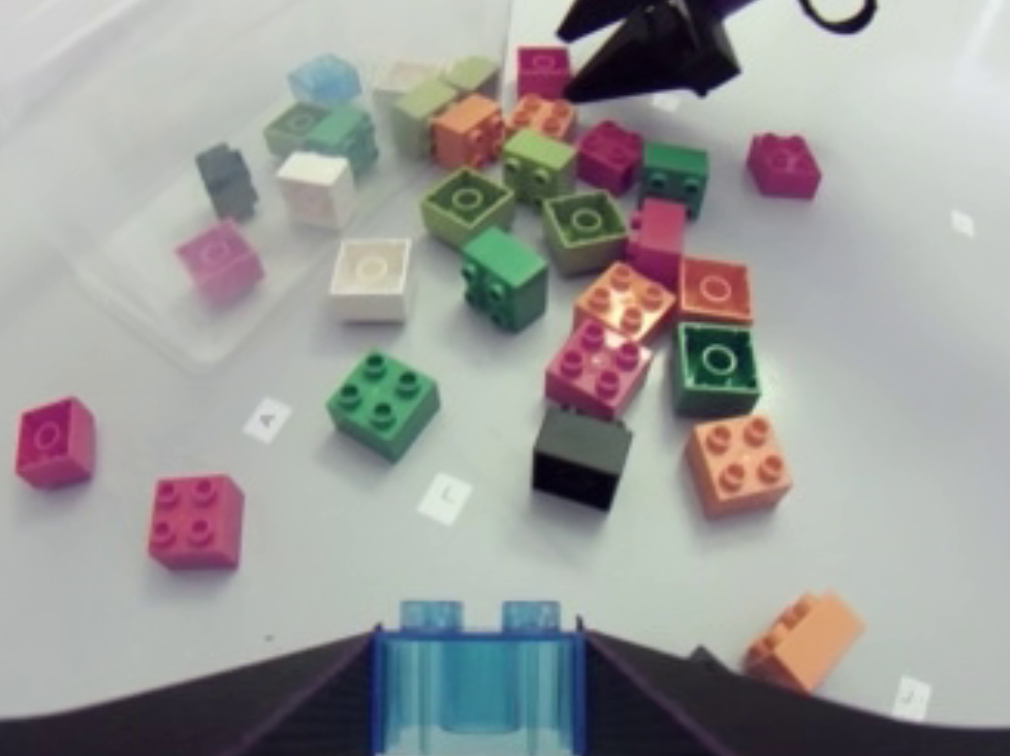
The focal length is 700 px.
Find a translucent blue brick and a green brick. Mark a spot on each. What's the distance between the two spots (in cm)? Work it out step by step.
Translucent blue brick: pixel (323, 82), depth ≈ 24.0 cm
Green brick: pixel (385, 404), depth ≈ 26.2 cm
Gap in the image plane ≈ 12.8 cm
Depth gap = 26.2 - 24.0 = 2.2 cm
Distance = sqrt(gap in the image plane^2 + depth gap^2) = sqrt(12.8^2 + 2.2^2) = 13.0 cm
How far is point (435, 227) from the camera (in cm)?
31.7
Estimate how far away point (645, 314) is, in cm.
27.8
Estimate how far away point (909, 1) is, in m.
0.461
